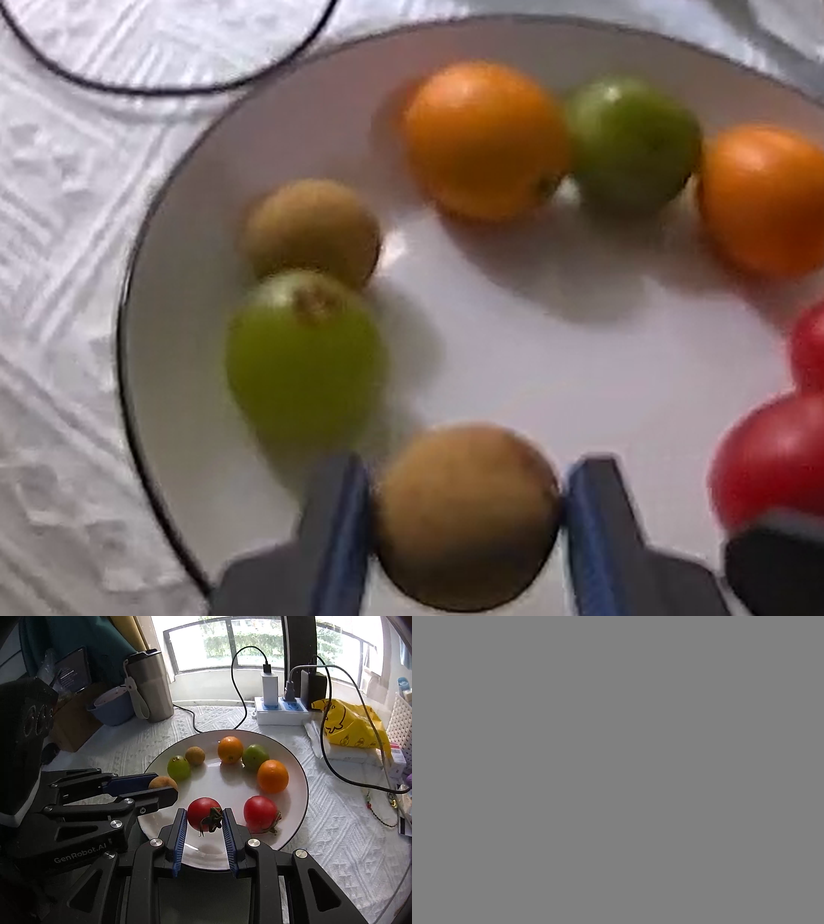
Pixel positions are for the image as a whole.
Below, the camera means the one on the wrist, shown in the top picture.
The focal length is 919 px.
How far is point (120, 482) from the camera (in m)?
0.16
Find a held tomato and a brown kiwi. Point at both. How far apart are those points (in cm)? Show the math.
Held tomato: at (801, 482), depth ~ 12.1 cm
Brown kiwi: at (464, 515), depth ~ 11.1 cm
Difference across the image ~ 4.8 cm
Depth difference = 12.1 - 11.1 = 1.0 cm
Total distance = sqrt(difference across the image**2 + depth difference**2) = sqrt(4.8**2 + 1.0**2) = 4.9 cm
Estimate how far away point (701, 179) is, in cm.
19.8
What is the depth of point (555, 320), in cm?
18.7
